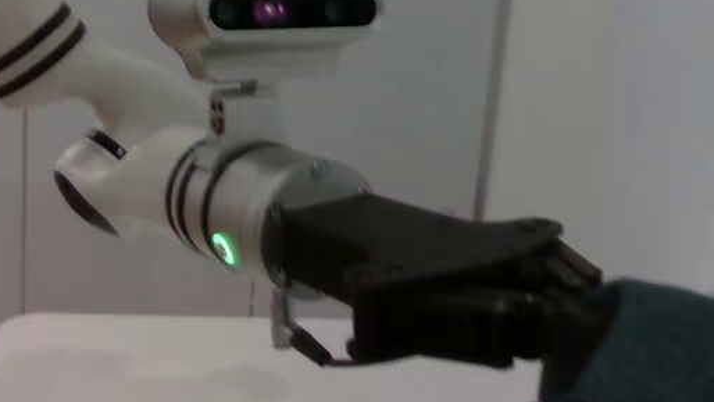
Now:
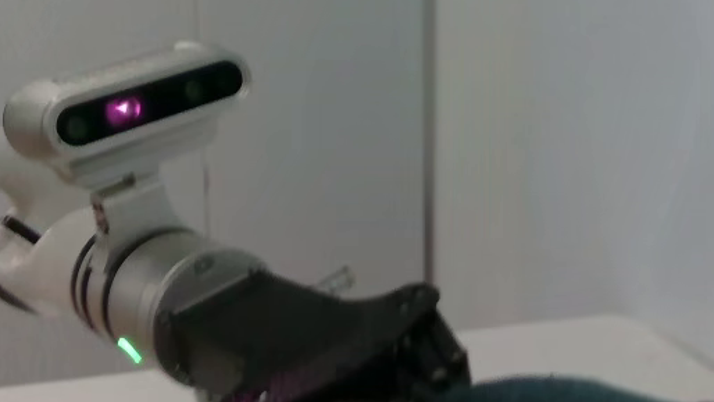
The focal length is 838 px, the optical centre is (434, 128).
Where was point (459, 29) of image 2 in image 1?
[539, 26]
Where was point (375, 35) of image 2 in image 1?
[452, 23]
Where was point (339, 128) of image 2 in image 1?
[403, 111]
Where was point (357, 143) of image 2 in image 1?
[419, 129]
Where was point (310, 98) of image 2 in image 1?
[379, 77]
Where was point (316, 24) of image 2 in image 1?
[395, 4]
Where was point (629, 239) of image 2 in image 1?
[699, 256]
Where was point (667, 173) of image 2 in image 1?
out of view
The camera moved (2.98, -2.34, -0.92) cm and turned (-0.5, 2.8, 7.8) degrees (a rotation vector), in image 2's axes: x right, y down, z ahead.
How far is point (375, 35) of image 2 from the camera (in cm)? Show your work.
Same point in image 1: (452, 23)
Lens distortion: small
Without the rotation = (452, 23) rotated by (0.5, -2.8, -7.8) degrees = (396, 17)
Shift in x = 396 - 375 = 21 px
Pixels from centre = 396 - 434 = -38 px
Depth = (focal length * move right - pixels from centre * move ahead) / shift = (838 * 2.98 - (-38) * (-0.92)) / 21 = (2497.24 - 34.96) / 21 = 2462.28 / 21 = 117.3 cm
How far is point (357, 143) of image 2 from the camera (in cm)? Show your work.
Same point in image 1: (419, 129)
Lens distortion: small
Without the rotation = (419, 129) rotated by (0.5, -2.8, -7.8) degrees = (378, 127)
Shift in x = 378 - 357 = 21 px
Pixels from centre = 378 - 434 = -56 px
Depth = (focal length * move right - pixels from centre * move ahead) / shift = (838 * 2.98 - (-56) * (-0.92)) / 21 = (2497.24 - 51.52) / 21 = 2445.72 / 21 = 116.5 cm
